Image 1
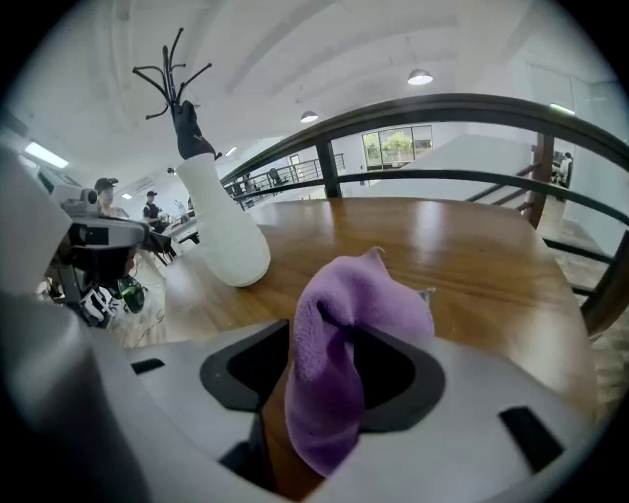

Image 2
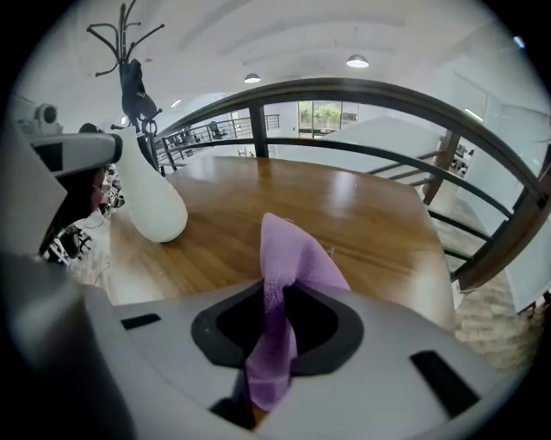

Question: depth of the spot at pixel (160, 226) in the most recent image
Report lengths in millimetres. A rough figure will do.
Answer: 174 mm or so.

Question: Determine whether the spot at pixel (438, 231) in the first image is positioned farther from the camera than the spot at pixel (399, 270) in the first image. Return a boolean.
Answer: true

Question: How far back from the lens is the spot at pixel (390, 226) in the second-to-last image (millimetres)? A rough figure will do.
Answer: I'd say 280 mm.

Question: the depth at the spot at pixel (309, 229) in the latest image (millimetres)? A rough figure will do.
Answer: It's 210 mm away.

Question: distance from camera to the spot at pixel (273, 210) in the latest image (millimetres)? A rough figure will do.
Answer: Around 253 mm.

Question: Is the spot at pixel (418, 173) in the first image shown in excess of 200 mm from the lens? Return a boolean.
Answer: true

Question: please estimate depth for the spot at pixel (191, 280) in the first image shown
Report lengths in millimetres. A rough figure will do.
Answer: Estimated at 314 mm.

